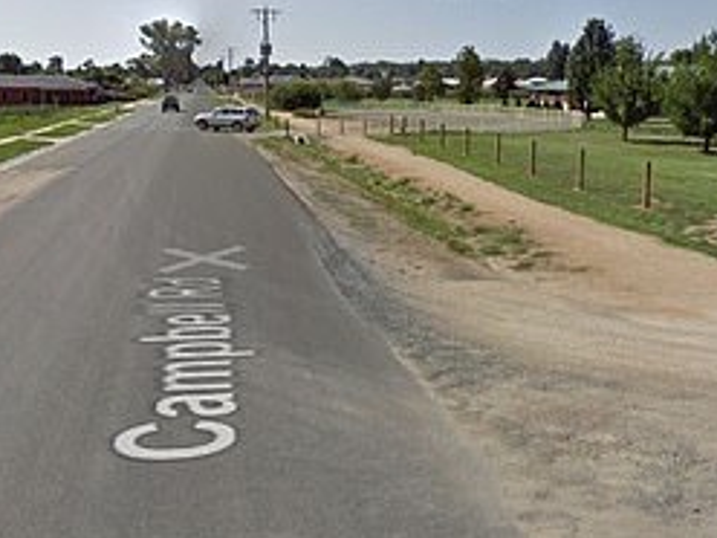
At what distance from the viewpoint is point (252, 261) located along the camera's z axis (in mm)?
11504

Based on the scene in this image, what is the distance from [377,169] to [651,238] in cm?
1321

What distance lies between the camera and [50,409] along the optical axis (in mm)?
6088

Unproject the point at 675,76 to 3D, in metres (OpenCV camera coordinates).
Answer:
(14.09, -8.53, 36.36)

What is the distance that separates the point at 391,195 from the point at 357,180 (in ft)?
11.7

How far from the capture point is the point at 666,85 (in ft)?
122

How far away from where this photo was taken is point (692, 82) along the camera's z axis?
35209 mm

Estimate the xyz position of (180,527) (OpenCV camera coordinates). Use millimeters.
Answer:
(-860, 1264, 4374)

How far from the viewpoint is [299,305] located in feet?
30.1

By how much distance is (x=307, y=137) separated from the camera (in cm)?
4070

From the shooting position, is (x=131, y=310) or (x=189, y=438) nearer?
(x=189, y=438)

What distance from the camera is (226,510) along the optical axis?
179 inches

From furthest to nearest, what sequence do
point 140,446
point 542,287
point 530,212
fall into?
point 530,212 > point 542,287 > point 140,446

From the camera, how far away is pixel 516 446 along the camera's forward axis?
5.35m

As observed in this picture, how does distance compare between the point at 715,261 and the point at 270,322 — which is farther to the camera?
the point at 715,261

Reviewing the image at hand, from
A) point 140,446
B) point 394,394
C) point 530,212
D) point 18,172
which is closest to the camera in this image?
point 140,446

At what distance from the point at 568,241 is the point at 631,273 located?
2.35m

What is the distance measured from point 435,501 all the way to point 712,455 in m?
1.83

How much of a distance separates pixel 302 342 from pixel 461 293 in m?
2.72

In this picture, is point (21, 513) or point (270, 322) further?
point (270, 322)

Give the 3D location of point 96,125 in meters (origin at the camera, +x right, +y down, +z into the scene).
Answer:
(-15.95, -8.90, 53.29)

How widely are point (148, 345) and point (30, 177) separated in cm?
1693

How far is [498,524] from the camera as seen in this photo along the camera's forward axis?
4360 mm
